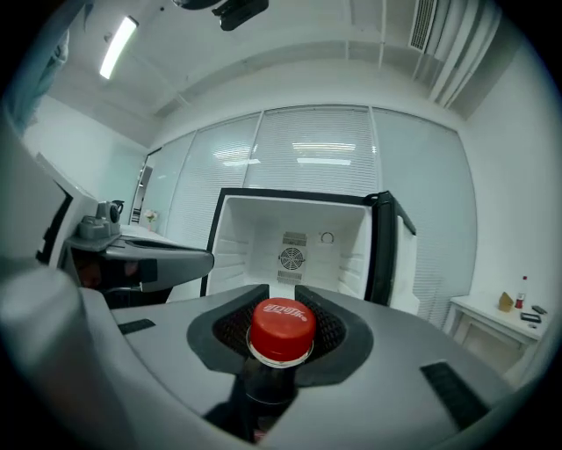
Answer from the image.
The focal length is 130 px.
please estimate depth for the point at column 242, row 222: 17.1 inches.
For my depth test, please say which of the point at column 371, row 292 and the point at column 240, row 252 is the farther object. The point at column 240, row 252.
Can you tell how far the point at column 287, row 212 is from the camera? 15.7 inches.
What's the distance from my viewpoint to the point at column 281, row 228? 20.2 inches.
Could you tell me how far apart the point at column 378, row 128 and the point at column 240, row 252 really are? 54.2 inches.
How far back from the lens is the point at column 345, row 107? 38.1 inches.
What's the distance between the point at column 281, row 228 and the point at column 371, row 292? 14.4 inches.
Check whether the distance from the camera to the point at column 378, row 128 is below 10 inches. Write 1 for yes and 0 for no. 0
